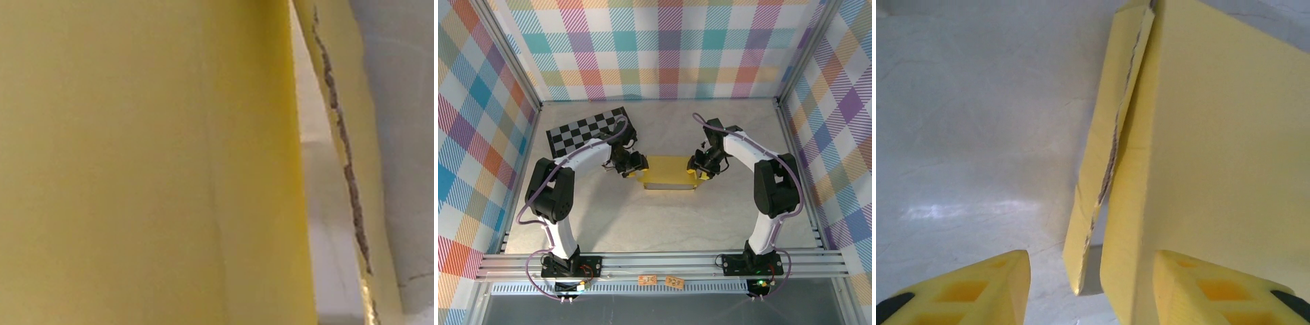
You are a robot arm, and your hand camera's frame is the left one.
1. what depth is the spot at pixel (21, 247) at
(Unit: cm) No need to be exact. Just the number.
11
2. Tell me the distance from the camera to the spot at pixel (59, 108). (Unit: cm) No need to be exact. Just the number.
10
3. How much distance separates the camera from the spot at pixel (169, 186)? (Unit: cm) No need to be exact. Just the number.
9
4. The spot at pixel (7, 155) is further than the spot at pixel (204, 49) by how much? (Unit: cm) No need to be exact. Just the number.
2
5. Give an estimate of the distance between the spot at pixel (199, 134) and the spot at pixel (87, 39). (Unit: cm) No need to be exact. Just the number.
2
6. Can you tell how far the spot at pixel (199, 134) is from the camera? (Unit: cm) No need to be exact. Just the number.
9
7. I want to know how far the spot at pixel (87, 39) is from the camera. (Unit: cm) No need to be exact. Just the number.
9
